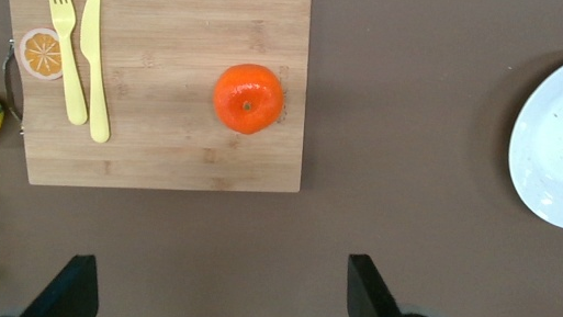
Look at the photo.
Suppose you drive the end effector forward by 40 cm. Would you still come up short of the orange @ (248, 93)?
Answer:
no
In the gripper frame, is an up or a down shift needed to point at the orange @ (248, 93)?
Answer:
To aim directly at the orange @ (248, 93), the end effector must shift, in its own frame, up.
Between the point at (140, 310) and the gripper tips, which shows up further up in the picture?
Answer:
The gripper tips are further up in the picture.
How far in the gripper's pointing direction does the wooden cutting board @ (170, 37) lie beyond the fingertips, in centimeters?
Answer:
The wooden cutting board @ (170, 37): 31.6 cm.
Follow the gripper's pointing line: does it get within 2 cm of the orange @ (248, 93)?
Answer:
no
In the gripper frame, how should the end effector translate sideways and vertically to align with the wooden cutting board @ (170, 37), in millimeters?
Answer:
Aligning the claw with the wooden cutting board @ (170, 37) in the gripper frame takes 78 mm left and 107 mm up.
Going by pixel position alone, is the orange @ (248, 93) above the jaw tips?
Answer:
Yes.
